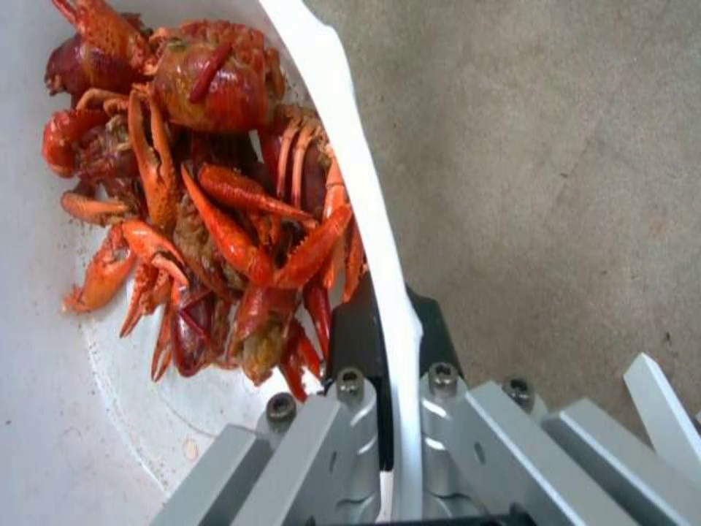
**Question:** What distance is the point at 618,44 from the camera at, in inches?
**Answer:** That's 22.8 inches.

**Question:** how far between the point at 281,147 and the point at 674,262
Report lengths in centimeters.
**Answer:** My estimate is 74.6 centimeters.

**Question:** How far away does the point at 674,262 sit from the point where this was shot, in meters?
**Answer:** 0.609 meters from the camera.

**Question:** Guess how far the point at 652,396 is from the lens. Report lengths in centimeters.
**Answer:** It's 55.5 centimeters away.

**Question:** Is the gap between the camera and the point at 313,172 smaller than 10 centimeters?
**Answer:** No.

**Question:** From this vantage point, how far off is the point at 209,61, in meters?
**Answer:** The depth is 0.142 meters.

